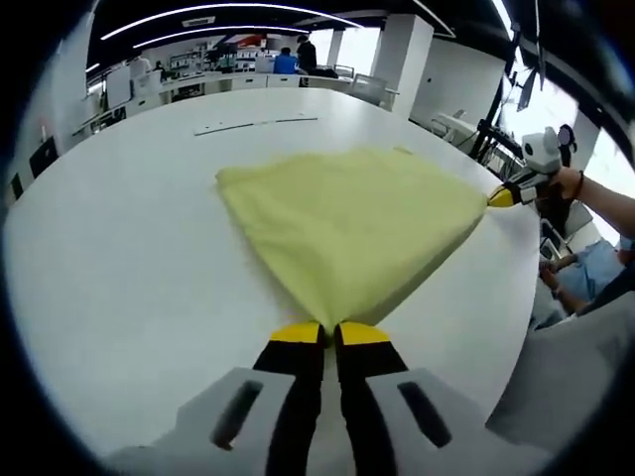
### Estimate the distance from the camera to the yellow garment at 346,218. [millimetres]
198

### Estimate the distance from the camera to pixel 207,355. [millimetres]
104

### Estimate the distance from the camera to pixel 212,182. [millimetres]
228

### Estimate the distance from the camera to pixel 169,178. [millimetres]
225

